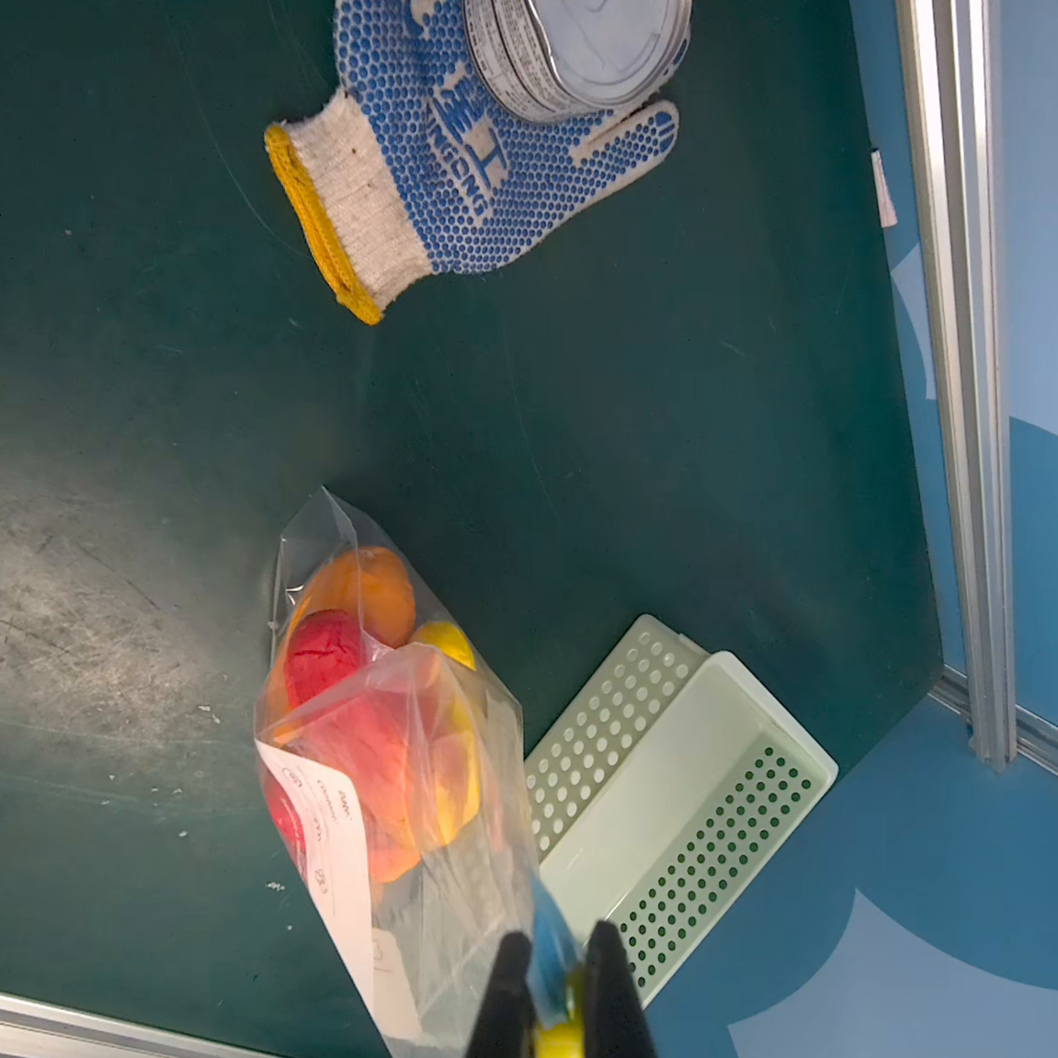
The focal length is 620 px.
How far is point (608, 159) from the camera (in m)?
0.31
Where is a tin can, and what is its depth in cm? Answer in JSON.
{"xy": [572, 53], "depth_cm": 23.4}
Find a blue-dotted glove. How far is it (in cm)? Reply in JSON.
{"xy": [430, 184], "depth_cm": 28.0}
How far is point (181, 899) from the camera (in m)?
0.39
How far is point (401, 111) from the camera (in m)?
0.26
